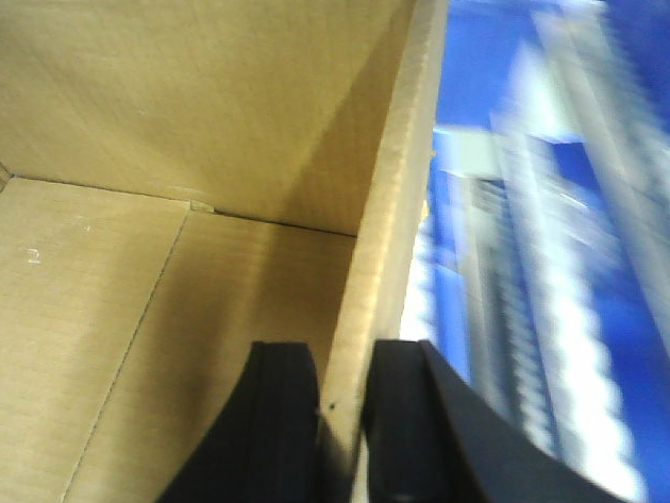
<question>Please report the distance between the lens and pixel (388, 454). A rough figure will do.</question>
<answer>~8 centimetres</answer>
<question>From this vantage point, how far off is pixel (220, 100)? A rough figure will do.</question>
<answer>~25 centimetres</answer>
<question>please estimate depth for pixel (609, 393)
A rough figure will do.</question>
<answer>~38 centimetres</answer>
